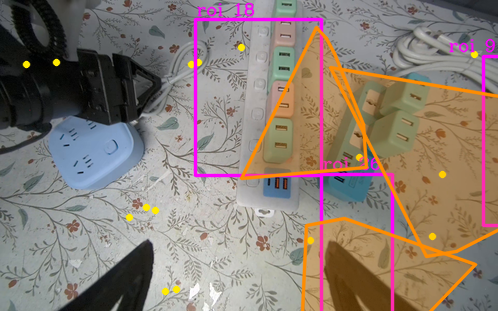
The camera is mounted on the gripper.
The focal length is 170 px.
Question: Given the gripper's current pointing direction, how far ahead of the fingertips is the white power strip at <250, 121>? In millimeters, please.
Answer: 166

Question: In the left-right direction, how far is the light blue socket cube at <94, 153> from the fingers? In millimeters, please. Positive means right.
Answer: -186

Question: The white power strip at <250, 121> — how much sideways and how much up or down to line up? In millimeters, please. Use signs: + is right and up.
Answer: [17, 15]

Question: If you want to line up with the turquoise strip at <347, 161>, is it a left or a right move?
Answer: right

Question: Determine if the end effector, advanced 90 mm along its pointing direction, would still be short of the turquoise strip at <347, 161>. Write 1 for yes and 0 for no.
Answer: 1

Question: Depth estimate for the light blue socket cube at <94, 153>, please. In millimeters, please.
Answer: 227

